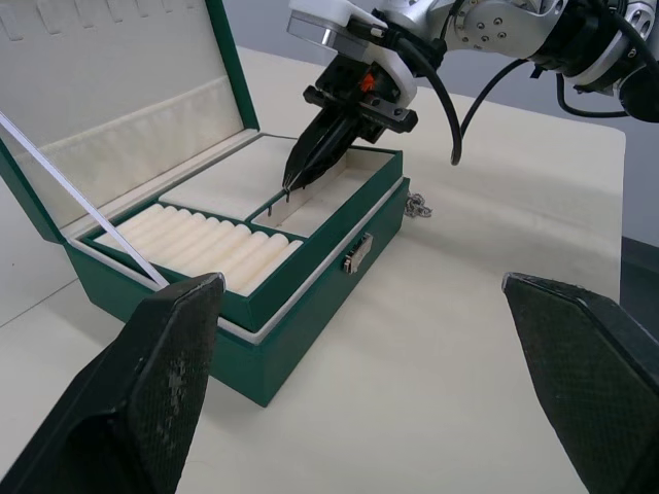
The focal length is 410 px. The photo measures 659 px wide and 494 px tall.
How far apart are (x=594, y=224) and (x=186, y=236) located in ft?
1.28

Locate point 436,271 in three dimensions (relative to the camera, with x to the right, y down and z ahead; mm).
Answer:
(92, 22, 349)

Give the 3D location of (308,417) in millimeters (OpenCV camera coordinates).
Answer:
(-13, 104, 244)

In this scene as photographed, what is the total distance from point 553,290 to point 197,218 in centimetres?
26.3

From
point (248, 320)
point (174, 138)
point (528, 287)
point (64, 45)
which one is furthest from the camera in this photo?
point (174, 138)

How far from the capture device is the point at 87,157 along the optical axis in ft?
0.97

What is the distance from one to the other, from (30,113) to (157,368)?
0.28 meters

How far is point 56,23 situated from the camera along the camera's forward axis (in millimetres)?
271

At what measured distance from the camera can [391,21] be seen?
28.1cm

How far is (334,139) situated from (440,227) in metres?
0.15

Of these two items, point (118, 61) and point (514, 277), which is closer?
point (514, 277)

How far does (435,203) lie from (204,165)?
0.24 m

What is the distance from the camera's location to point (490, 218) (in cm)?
41.2

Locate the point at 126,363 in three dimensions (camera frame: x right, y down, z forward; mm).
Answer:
(-31, 18, 61)

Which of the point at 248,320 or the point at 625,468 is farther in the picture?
the point at 248,320

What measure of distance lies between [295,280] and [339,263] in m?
0.04

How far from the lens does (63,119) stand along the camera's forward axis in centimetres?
28.1

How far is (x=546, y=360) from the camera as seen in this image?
0.266ft

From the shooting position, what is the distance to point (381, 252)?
0.36m

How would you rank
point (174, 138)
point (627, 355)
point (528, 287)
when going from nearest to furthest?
point (627, 355), point (528, 287), point (174, 138)

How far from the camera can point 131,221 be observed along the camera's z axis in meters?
0.29

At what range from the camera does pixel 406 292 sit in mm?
328

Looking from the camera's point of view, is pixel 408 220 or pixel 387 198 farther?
pixel 408 220
